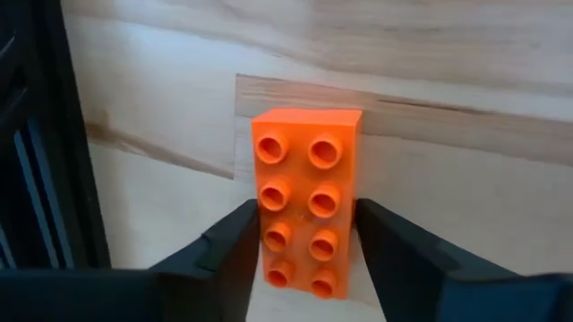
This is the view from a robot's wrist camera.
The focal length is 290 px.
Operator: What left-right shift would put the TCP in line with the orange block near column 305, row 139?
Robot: 0.5 cm left
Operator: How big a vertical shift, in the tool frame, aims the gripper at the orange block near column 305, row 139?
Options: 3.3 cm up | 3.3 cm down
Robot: 3.3 cm up
